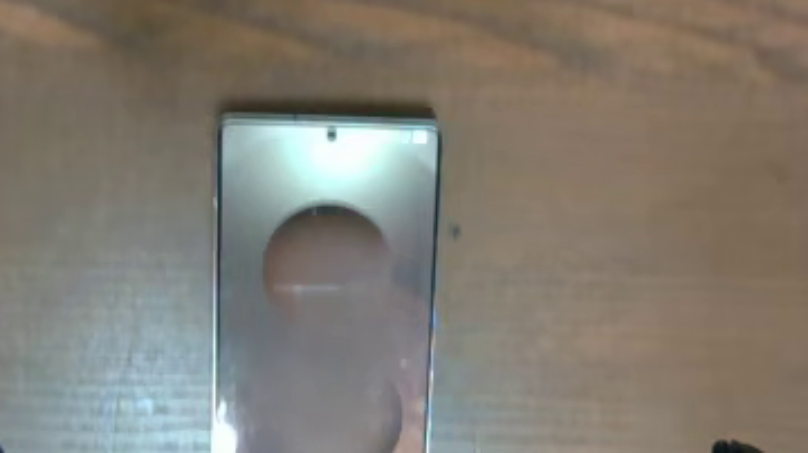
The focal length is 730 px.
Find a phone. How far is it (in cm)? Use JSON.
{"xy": [328, 180], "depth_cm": 24.6}
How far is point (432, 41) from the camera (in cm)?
25.7
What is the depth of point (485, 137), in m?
0.264
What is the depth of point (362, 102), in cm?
25.6
